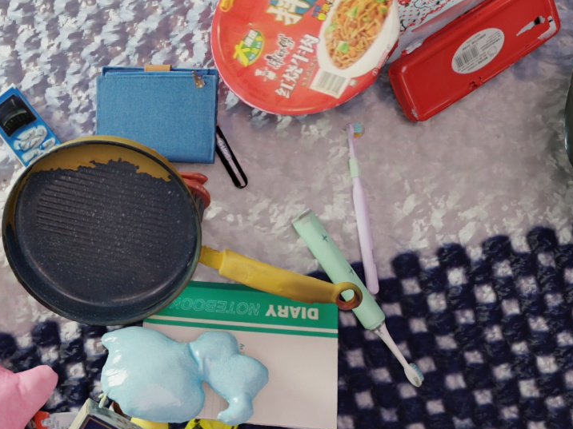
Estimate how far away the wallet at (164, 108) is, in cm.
79.8
